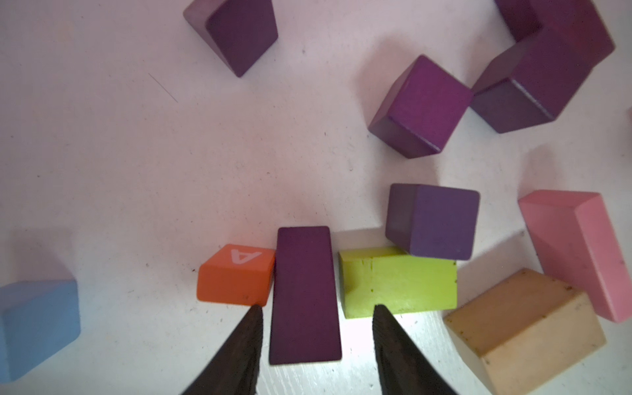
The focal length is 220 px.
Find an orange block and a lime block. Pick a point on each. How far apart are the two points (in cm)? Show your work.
Orange block: at (236, 276), depth ≈ 9.5 cm
Lime block: at (397, 280), depth ≈ 11.4 cm
Gap in the image plane ≈ 7.7 cm
Depth gap = 11.4 - 9.5 = 1.9 cm
Straight-line distance = √(gap in the image plane² + depth gap²) = √(7.7² + 1.9²) = 7.9 cm
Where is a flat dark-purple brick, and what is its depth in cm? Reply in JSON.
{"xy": [304, 293], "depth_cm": 10.2}
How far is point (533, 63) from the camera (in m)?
0.098
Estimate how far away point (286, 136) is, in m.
0.122
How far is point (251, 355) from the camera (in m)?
0.084
